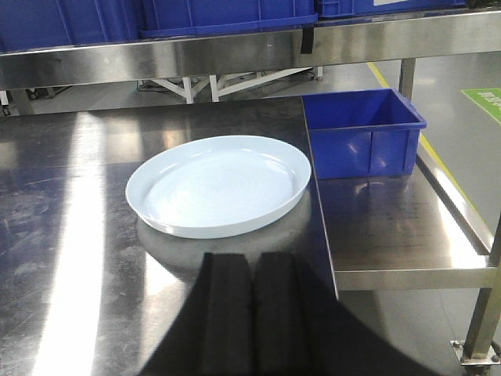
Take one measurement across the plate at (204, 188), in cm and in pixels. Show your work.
Actual size ~ 17.4 cm
Endpoints: (127, 198), (310, 175)
Apparent size = sqrt((310 - 127)**2 + (198 - 175)**2) = 184 px
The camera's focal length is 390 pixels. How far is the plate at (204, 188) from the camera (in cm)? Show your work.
Distance from the camera = focal length * actual size / apparent size = 390 * 17.4 / 184 = 36.9 cm
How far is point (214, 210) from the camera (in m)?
0.364
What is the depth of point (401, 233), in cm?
93.2
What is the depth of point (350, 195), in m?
1.100
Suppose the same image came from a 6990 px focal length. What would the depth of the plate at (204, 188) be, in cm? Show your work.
Distance from the camera = focal length * actual size / apparent size = 6990 * 17.4 / 184 = 661.0 cm
